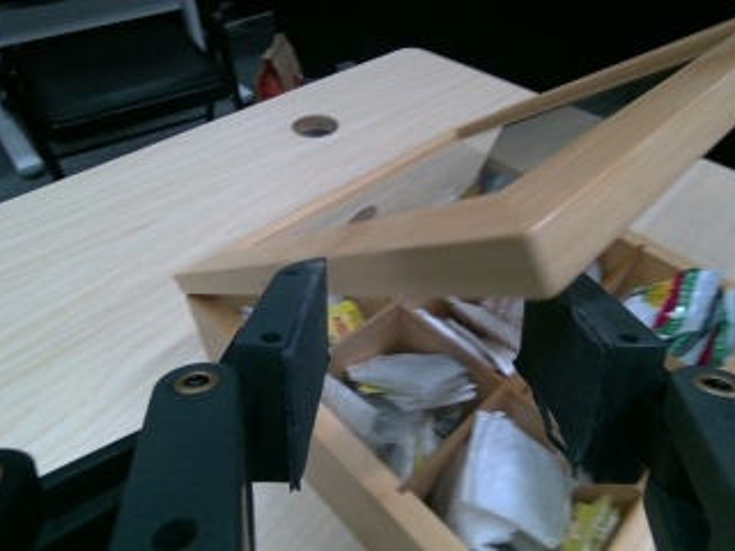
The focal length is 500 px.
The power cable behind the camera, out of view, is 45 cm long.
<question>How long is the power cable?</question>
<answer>45 cm</answer>
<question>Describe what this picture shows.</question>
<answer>A black gripper is in front of a partly open wooden box with compartments full of small packets, on a light wood table with a black chair behind it.</answer>
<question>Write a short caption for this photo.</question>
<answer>Gripper at an open wooden box</answer>
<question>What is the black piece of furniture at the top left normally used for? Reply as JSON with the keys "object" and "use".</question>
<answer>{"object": "chair", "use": "sitting on"}</answer>
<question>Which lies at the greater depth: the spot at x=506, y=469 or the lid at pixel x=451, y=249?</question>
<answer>The spot at x=506, y=469.</answer>
